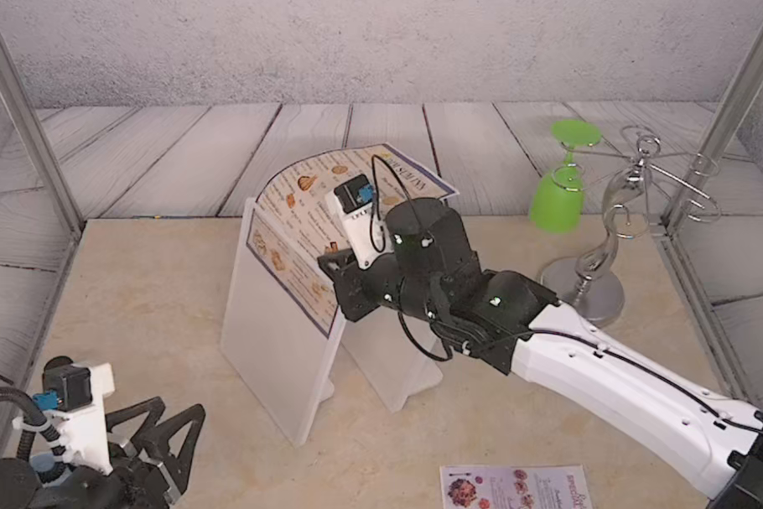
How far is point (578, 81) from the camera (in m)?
1.047
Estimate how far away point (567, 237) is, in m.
1.016
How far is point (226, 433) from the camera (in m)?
0.955
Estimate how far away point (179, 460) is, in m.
0.573
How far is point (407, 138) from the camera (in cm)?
115.2
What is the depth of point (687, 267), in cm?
122.0
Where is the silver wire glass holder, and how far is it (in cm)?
(659, 186), 91.0 cm
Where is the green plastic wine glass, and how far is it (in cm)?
(557, 195), 102.4 cm
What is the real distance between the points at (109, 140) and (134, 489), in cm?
77.2
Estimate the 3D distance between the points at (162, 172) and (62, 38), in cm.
28.6
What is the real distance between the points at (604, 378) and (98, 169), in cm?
98.6
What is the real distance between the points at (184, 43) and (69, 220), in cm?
45.9
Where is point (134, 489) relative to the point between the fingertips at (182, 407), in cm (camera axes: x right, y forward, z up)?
-1.7, -9.2, -4.8
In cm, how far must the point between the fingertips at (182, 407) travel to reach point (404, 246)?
26.8
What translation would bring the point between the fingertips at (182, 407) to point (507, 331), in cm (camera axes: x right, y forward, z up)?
29.6, -8.5, 8.2
